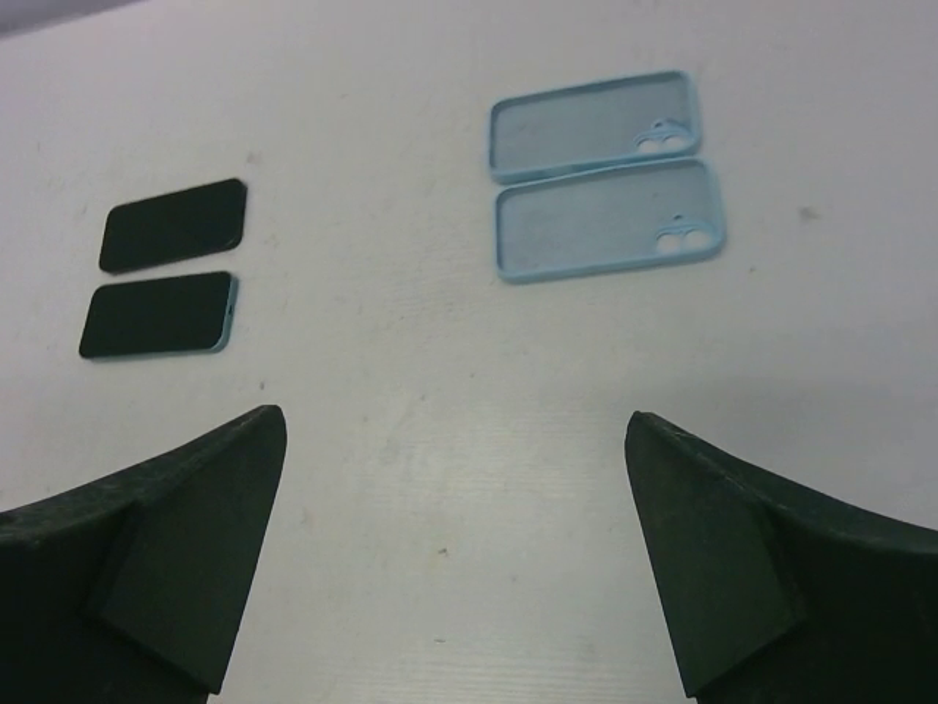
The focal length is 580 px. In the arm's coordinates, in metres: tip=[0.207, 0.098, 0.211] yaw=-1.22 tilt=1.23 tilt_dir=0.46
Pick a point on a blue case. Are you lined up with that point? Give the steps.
Blue case: pixel (639, 118)
Going straight down, the gripper lands at: (563, 500)
Error right in the image ≈ 0.069 m
Error up in the image ≈ 0.268 m
Image right, in the arm's axes = (cos(yaw), sin(yaw)) = (cos(-1.22), sin(-1.22)) = (0.344, -0.939)
Image up, in the arm's axes = (-sin(yaw), cos(yaw)) = (0.939, 0.344)
Move = error right * image right + error up * image up = 0.069 * (0.344, -0.939) + 0.268 * (0.939, 0.344) = (0.275, 0.027) m
Target = tip + move = (0.207, 0.098) + (0.275, 0.027) = (0.482, 0.125) m
Length of the move = sqrt(0.275^2 + 0.027^2) = 0.276 m
Lined up (within 0.02 m)? 0.276 >= 0.02, so no
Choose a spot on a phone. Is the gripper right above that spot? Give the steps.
Phone: pixel (191, 223)
Going straight down, the gripper lands at: (563, 500)
Error right in the image ≈ -0.311 m
Error up in the image ≈ 0.241 m
Image right, in the arm's axes = (cos(yaw), sin(yaw)) = (cos(-1.22), sin(-1.22)) = (0.344, -0.939)
Image up, in the arm's axes = (-sin(yaw), cos(yaw)) = (0.939, 0.344)
Move = error right * image right + error up * image up = -0.311 * (0.344, -0.939) + 0.241 * (0.939, 0.344) = (0.119, 0.375) m
Target = tip + move = (0.207, 0.098) + (0.119, 0.375) = (0.326, 0.473) m
Length of the move = sqrt(0.119^2 + 0.375^2) = 0.393 m
Lined up (within 0.02 m)? 0.393 >= 0.02, so no
